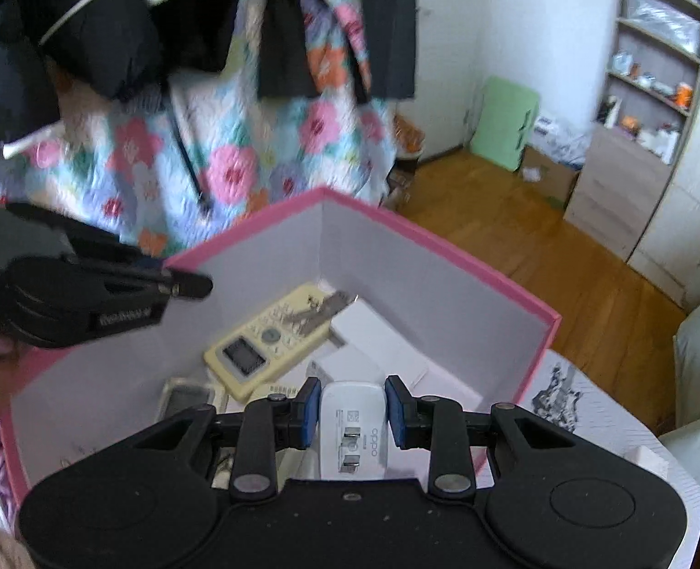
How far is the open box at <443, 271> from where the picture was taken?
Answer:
Looks like 22.5cm.
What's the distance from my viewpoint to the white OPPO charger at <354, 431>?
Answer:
Around 11.4cm.
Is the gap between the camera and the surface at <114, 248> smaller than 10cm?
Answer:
no
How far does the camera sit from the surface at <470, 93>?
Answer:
About 191.1cm.
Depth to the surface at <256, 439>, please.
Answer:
7.1cm or so.
